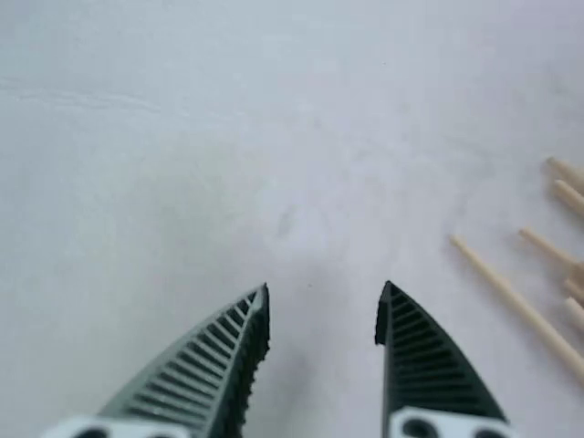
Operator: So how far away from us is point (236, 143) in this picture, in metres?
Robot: The depth is 0.187 m.
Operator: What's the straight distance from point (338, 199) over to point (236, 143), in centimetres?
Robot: My estimate is 5.4 cm.
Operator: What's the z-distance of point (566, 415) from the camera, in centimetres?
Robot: It's 12.7 cm away.
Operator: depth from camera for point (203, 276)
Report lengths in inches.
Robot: Depth: 6.6 in.
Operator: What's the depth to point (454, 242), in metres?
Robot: It's roughly 0.152 m from the lens.
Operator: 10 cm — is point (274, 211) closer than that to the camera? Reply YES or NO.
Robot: NO.
